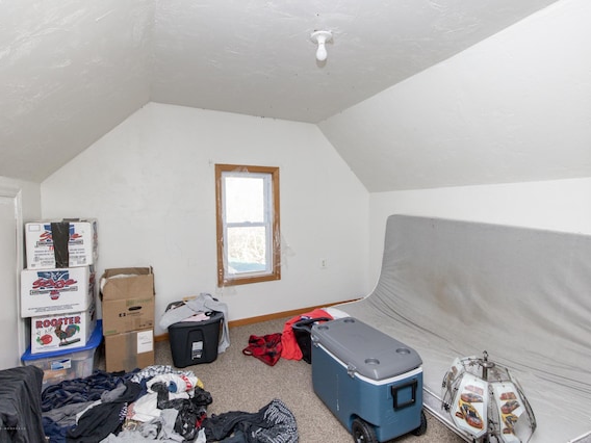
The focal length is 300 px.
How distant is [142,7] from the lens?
1.46 meters

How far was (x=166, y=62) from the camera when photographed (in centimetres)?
212

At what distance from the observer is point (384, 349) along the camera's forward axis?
1755 millimetres

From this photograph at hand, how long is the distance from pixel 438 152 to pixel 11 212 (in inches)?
128

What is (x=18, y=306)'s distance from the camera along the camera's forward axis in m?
2.10

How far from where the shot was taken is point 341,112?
3133mm

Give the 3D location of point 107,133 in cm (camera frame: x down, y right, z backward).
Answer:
(-81, -172, -276)

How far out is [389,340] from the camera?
74.2 inches

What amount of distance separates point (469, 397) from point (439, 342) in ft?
3.72

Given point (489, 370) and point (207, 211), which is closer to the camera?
point (489, 370)

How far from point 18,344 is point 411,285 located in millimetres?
3153

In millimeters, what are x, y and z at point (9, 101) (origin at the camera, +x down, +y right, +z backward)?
(-533, -1266, -1340)

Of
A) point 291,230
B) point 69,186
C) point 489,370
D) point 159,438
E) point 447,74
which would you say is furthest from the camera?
point 291,230

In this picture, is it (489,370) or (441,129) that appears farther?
(441,129)

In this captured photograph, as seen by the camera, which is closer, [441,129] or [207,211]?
[441,129]

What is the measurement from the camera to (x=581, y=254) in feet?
5.99

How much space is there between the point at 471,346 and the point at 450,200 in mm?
1280

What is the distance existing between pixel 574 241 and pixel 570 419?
1014 mm

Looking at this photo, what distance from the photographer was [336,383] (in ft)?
6.00

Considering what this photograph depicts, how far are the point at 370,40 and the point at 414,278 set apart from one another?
6.86 feet

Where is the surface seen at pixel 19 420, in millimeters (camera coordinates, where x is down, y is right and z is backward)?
(633, -878, -961)

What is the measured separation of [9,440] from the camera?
941 millimetres

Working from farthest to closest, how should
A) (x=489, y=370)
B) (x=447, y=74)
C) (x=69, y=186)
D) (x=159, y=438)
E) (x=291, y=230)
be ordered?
(x=291, y=230) → (x=69, y=186) → (x=447, y=74) → (x=159, y=438) → (x=489, y=370)
